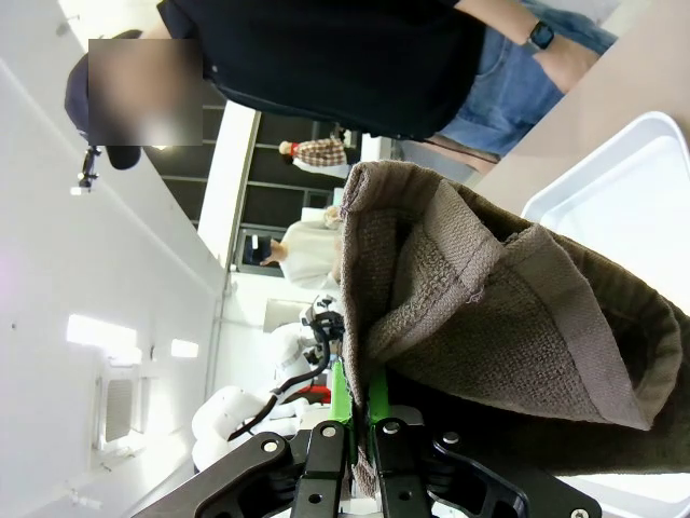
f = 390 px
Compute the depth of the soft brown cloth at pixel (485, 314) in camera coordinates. 0.12 m
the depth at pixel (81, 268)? 2.11 m
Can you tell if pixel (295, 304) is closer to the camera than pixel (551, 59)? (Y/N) N
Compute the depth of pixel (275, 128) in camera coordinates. 5.81 m
